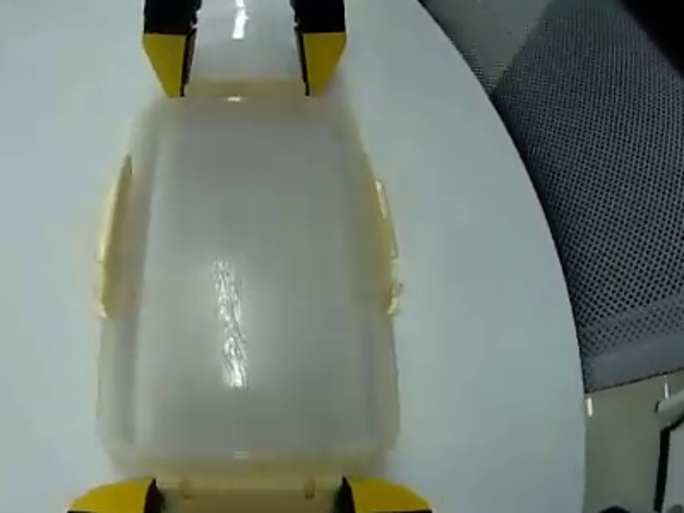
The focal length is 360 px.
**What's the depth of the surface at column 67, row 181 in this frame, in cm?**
about 14 cm

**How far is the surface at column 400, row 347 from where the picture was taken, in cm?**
about 14 cm

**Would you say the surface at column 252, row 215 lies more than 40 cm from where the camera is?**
no

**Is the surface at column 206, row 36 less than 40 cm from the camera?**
yes

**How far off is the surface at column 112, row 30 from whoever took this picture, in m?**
about 0.20 m

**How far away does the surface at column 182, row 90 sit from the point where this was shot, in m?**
about 0.17 m

